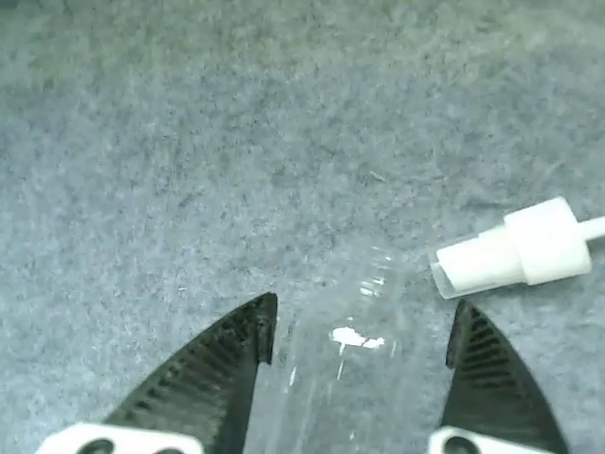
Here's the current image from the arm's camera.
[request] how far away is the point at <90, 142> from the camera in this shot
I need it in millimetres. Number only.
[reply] 209
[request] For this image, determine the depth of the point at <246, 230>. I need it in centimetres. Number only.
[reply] 17.2
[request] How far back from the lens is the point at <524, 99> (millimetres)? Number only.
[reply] 134
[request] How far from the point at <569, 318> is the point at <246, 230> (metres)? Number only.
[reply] 0.115
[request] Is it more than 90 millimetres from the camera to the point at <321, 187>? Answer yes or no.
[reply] yes
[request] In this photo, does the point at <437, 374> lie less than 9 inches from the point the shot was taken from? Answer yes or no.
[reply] yes
